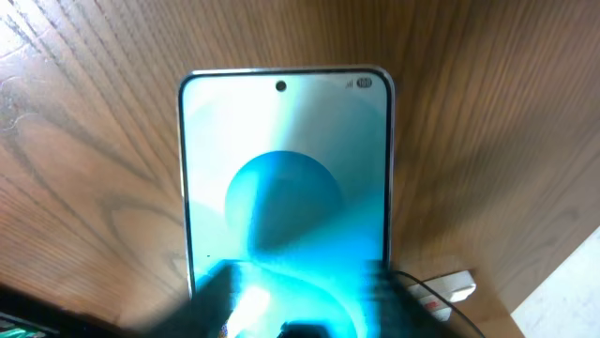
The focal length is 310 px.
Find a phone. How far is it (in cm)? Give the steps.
Location: (286, 130)
Opposite edges: (184, 201), (389, 201)
Span in the image = 389 − 184 = 205 px
True span ≈ 7.0 cm
Distance from the camera = focal length × true span / span in the image = 310 × 7.0 / 205 = 10.6 cm
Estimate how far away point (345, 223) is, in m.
0.10
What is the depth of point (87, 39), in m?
0.15
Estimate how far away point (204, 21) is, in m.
0.16
